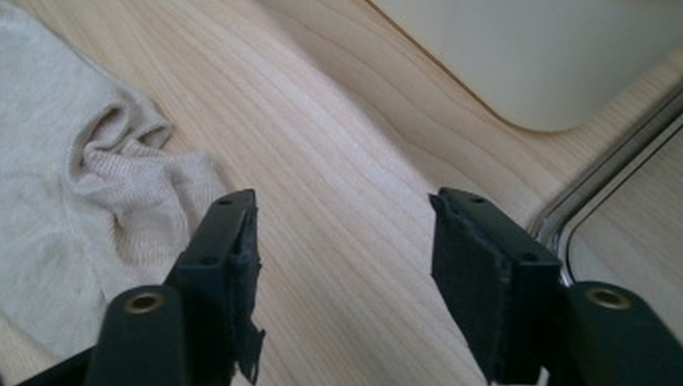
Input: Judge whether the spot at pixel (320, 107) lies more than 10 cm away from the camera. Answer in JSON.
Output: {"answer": true}
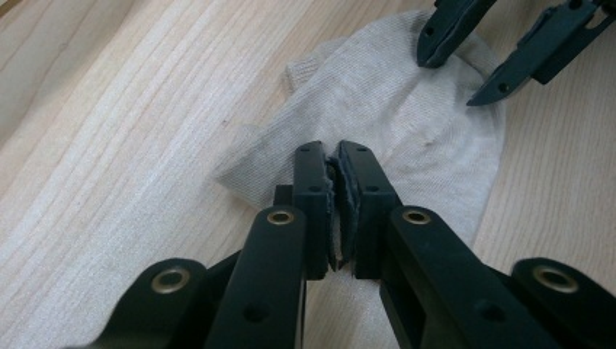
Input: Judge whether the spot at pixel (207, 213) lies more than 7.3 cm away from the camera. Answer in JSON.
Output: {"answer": true}
